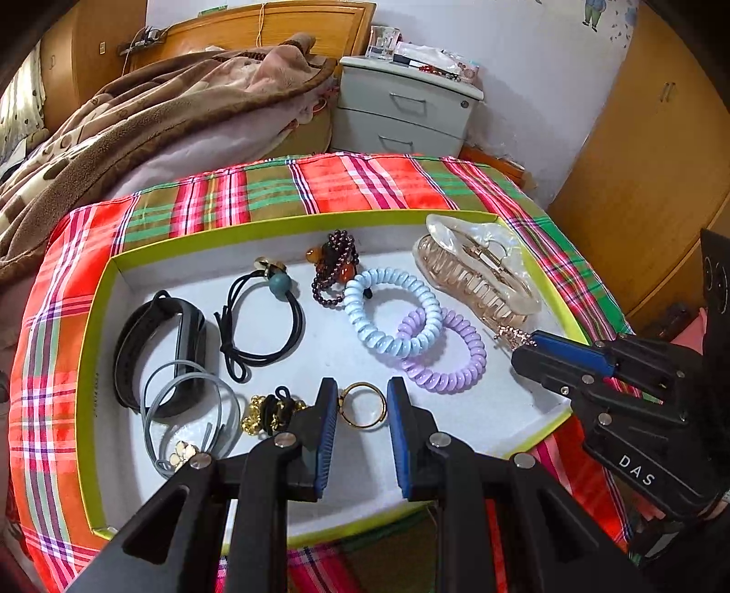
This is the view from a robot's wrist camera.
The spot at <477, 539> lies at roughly 4 cm from the camera.
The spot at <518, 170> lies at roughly 88 cm from the camera.
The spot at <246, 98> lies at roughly 38 cm from the camera.
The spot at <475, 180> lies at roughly 29 cm from the camera.
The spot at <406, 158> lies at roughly 28 cm from the camera.
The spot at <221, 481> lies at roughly 6 cm from the camera.
